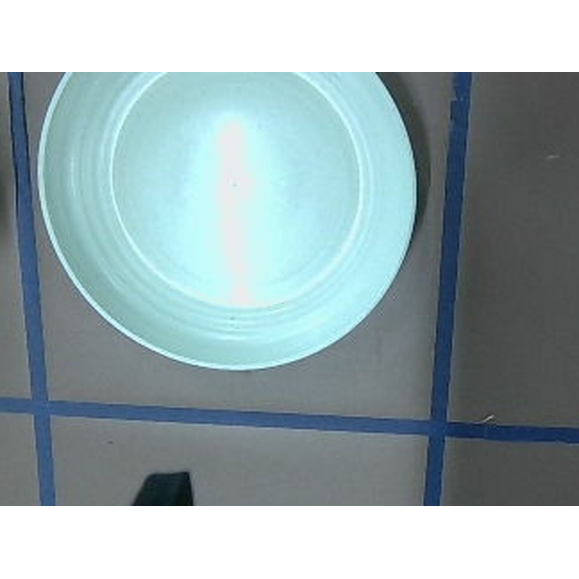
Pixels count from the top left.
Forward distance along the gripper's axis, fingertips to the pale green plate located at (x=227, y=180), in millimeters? About 302 mm.
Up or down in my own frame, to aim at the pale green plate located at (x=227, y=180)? Up.
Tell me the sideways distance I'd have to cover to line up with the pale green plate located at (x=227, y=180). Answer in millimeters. 103 mm left.
